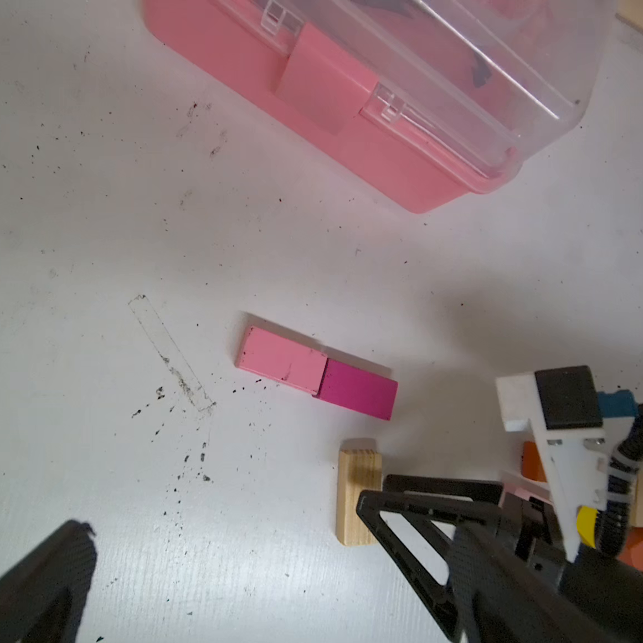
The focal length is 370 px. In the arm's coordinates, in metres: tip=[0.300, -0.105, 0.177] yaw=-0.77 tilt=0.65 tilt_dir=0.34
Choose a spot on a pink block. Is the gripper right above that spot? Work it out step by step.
Pink block: at (277, 358)
Where the gripper would land: (196, 437)
Offset right in the image ≈ 0.051 m
Offset up in the image ≈ 0.049 m
Image right, in the arm's axes = (cos(yaw), sin(yaw)) = (cos(-0.77), sin(-0.77)) = (0.718, -0.696)
Image up, in the arm's axes = (-sin(yaw), cos(yaw)) = (0.696, 0.718)
Move = offset right × image right + offset up × image up = 0.051 × (0.718, -0.696) + 0.049 × (0.696, 0.718) = (0.071, 0.000) m
Goal = tip + move = (0.300, -0.105) + (0.071, 0.000) = (0.371, -0.105) m
Distance to move = √(0.071² + 0.000²) = 0.071 m
Lined up (within 0.02 m)? 0.071 ≥ 0.02, so no
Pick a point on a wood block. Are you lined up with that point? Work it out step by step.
Wood block: at (359, 462)
Where the gripper would land: (196, 437)
Offset right in the image ≈ 0.114 m
Offset up in the image ≈ -0.021 m
Image right, in the arm's axes = (cos(yaw), sin(yaw)) = (cos(-0.77), sin(-0.77)) = (0.718, -0.696)
Image up, in the arm's axes = (-sin(yaw), cos(yaw)) = (0.696, 0.718)
Move = offset right × image right + offset up × image up = 0.114 × (0.718, -0.696) + (-0.021) × (0.696, 0.718) = (0.067, -0.094) m
Goal = tip + move = (0.300, -0.105) + (0.067, -0.094) = (0.367, -0.199) m
Distance to move = √(0.067² + (-0.094)²) = 0.115 m
Lined up (within 0.02 m)? 0.115 ≥ 0.02, so no
